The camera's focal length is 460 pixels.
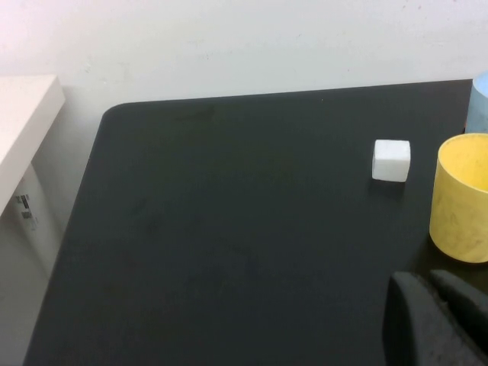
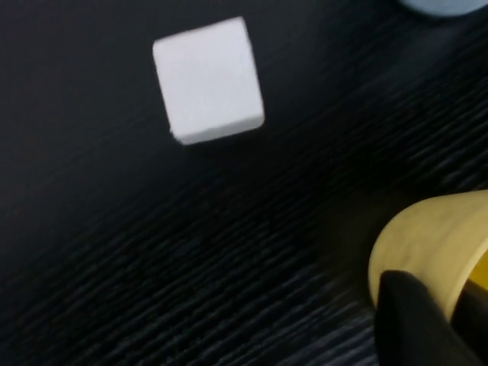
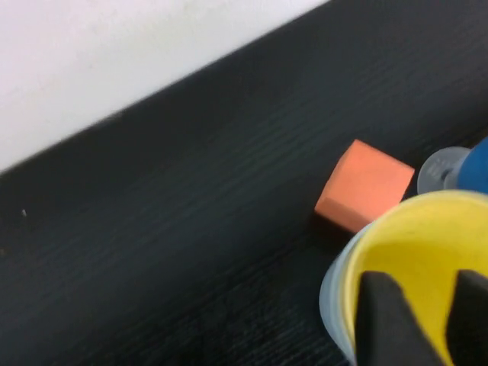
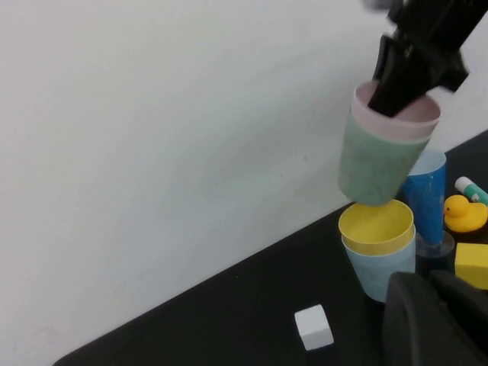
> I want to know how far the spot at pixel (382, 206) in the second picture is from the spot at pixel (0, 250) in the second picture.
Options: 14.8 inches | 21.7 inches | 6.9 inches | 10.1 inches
6.9 inches
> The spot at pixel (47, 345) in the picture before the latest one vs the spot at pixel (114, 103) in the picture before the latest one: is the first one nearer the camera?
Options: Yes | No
Yes
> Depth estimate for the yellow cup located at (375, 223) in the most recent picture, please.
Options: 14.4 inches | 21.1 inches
21.1 inches
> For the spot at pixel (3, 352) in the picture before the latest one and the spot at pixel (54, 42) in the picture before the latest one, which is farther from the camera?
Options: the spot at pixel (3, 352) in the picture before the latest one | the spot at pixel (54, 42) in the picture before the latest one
the spot at pixel (3, 352) in the picture before the latest one
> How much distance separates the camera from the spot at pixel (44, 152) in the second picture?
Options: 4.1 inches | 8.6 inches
8.6 inches
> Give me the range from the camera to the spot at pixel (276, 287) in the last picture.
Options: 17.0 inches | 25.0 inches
25.0 inches
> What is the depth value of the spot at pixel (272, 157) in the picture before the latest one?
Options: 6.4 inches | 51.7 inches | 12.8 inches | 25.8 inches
12.8 inches
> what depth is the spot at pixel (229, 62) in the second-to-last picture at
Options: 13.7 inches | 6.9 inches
13.7 inches
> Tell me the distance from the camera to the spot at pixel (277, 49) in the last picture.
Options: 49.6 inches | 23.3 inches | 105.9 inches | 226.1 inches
23.3 inches
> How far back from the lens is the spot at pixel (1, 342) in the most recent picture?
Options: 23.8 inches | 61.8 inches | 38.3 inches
23.8 inches
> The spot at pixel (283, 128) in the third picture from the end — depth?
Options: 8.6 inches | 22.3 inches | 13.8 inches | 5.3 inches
8.6 inches
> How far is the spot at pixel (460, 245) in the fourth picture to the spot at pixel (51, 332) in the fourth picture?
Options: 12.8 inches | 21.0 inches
21.0 inches
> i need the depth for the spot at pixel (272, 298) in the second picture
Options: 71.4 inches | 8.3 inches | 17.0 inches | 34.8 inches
8.3 inches
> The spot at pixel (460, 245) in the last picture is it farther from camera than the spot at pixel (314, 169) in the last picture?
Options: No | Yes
No
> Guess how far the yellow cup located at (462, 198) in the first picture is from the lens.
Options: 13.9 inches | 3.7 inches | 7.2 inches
13.9 inches
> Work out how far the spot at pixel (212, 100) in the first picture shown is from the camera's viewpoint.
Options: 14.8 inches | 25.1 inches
25.1 inches
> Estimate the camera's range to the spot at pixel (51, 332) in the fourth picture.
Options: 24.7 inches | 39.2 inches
24.7 inches
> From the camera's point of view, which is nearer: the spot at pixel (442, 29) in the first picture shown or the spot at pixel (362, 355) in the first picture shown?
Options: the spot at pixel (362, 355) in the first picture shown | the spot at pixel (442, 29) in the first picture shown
the spot at pixel (362, 355) in the first picture shown
